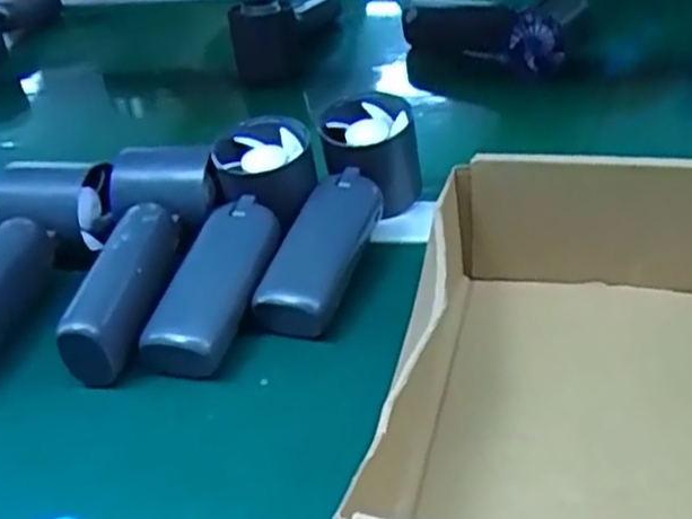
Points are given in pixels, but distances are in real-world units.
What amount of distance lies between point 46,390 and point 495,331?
211mm

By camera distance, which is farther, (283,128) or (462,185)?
(283,128)

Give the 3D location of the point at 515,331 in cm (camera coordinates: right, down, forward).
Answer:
(8.1, 3.4, 37.4)

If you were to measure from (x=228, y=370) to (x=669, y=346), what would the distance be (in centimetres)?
20.0

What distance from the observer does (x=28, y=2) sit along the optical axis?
0.869 meters

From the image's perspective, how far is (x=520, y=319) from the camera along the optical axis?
38.2cm

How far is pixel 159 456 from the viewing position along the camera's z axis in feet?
1.088

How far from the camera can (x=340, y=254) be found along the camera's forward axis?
0.403m

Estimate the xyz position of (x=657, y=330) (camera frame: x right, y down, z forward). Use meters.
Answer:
(0.143, 0.032, 0.359)

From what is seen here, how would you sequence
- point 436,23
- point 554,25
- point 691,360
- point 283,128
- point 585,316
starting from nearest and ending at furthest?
point 691,360 < point 585,316 < point 283,128 < point 554,25 < point 436,23

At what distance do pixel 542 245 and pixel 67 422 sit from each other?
237 millimetres

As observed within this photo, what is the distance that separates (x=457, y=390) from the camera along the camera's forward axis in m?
0.339

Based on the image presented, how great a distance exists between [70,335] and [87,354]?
1.5 centimetres

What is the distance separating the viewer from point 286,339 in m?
0.382

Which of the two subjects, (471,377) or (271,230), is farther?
(271,230)

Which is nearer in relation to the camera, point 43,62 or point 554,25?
point 554,25

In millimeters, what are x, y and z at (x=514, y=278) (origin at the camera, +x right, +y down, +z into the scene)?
(85, 9, 398)

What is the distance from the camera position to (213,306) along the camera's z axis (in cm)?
37.7

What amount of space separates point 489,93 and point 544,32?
9.7 centimetres

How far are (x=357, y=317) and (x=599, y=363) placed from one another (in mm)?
116

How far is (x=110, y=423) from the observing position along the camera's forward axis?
0.360 m

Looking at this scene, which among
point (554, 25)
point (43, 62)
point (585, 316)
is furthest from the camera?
point (43, 62)

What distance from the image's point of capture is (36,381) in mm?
374
